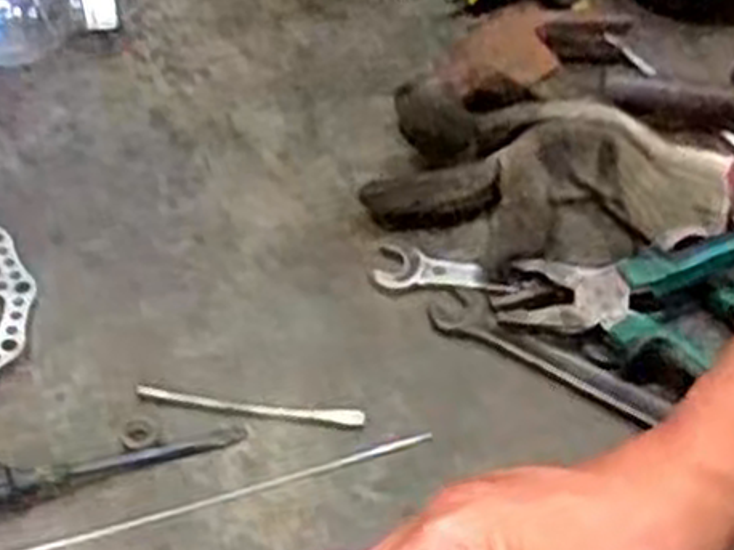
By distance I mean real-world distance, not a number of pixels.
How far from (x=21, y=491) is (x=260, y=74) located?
297mm

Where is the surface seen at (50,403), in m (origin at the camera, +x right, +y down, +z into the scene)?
(-0.147, 0.060, 0.580)

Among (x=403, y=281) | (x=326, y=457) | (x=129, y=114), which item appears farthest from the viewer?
(x=129, y=114)

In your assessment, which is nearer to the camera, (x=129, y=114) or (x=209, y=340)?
(x=209, y=340)

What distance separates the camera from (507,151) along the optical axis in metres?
0.655

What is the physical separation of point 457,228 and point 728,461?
27.0cm

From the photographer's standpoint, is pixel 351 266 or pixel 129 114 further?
pixel 129 114

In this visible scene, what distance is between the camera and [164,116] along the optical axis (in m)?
0.707

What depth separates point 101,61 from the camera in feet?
2.408

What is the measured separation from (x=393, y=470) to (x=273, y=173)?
0.646ft

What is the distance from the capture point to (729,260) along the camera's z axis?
61.6 centimetres

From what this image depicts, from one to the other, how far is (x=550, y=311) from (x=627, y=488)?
0.198 m

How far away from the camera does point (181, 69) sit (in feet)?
2.418

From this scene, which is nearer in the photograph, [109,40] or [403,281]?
[403,281]

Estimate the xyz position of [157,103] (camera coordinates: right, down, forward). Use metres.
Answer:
(-0.119, -0.097, 0.714)

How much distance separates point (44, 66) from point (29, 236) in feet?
0.428

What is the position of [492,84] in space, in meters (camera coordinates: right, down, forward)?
(0.068, -0.104, 0.691)

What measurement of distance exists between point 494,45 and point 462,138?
0.266 ft

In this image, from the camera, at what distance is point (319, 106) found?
71.6 cm

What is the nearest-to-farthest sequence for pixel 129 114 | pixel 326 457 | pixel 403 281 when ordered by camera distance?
pixel 326 457
pixel 403 281
pixel 129 114

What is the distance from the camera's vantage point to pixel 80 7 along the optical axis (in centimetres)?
72.9

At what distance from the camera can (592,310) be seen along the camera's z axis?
0.609 m

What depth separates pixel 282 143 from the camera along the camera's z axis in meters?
0.696
